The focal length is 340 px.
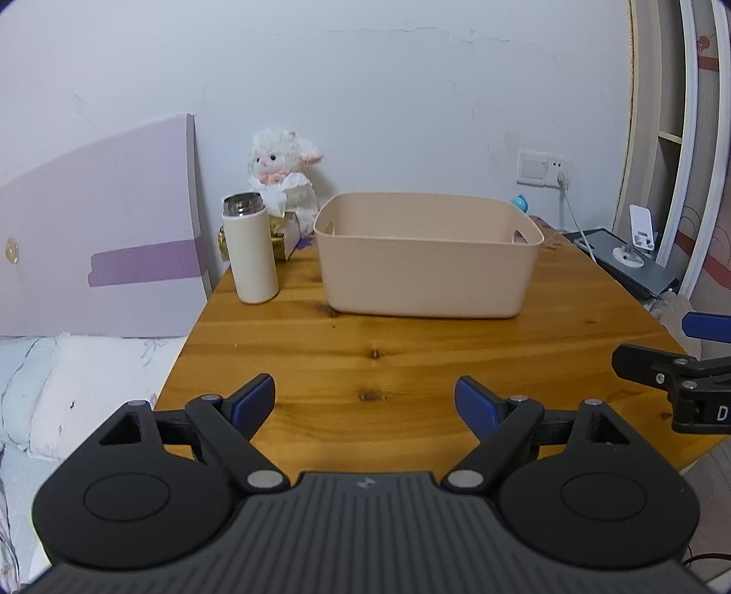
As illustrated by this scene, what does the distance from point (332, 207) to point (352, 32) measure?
1.385 feet

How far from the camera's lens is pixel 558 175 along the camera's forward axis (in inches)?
29.56

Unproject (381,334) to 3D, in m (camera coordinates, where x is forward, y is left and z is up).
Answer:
(0.410, -0.016, -0.045)

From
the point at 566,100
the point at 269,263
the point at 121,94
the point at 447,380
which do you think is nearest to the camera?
the point at 447,380

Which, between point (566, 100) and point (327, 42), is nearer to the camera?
point (327, 42)

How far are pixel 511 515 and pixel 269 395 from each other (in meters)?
0.104

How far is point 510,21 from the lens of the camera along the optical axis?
1.762ft

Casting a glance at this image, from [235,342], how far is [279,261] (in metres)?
0.219

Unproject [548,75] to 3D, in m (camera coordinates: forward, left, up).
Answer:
(0.610, -0.437, 0.538)

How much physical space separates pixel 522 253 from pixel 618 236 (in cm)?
77.9

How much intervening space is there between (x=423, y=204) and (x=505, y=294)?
216 mm

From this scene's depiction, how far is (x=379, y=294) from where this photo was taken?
41.2 cm

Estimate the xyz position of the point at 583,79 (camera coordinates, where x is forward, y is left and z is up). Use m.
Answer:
(0.607, -0.553, 0.559)

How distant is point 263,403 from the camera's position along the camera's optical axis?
0.124 metres

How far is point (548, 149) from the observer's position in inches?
28.27

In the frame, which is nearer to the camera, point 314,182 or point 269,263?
point 269,263

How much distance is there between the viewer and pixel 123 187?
61.1 cm

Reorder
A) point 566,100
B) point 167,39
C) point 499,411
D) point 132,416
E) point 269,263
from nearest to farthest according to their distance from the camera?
point 132,416 < point 499,411 < point 269,263 < point 167,39 < point 566,100

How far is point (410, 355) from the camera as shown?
0.378 meters

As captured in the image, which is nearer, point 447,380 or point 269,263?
point 447,380

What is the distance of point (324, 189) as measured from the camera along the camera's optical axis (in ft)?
2.467

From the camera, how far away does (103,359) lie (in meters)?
0.688

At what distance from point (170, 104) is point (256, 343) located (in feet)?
2.033
